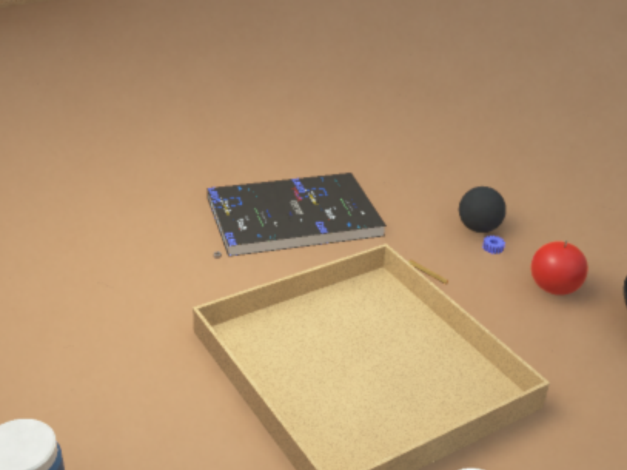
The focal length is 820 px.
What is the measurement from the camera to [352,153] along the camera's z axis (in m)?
1.362

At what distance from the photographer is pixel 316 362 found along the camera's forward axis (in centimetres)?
93.2

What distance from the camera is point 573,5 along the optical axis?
2073 mm

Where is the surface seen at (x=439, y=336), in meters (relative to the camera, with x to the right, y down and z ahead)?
(0.151, 0.122, 0.980)

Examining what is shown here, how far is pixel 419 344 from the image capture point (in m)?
0.967

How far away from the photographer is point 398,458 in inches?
30.81

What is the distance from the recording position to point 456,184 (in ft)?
4.240

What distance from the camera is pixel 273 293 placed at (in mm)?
1005

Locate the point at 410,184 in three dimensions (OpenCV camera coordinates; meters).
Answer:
(0.152, -0.080, 1.286)

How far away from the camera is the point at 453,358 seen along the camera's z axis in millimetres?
949

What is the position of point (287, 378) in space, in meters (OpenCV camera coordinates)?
(-0.029, 0.159, 0.909)

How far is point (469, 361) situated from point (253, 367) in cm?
24.9

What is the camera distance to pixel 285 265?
109.0 cm
